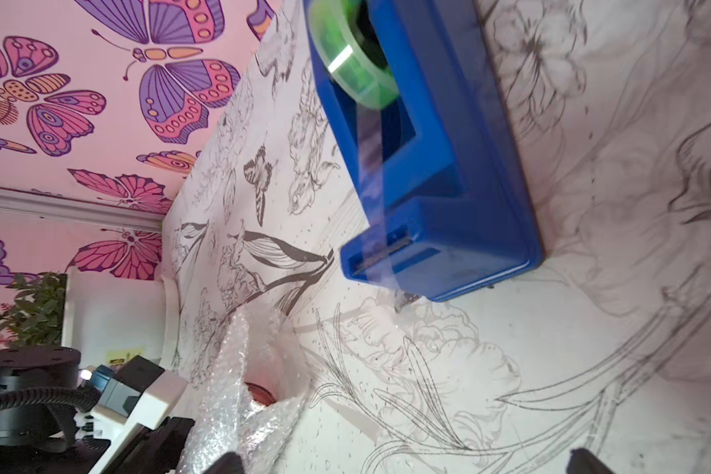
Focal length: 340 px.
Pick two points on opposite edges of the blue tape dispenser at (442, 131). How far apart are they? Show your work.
Actual size ≈ 7.6 cm
Endpoints: (338, 147), (509, 121)
Size in the image = √((509 - 338)² + (147 - 121)²) = 173 px
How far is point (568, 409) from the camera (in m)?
0.130
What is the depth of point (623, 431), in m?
0.117
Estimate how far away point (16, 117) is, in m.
0.489
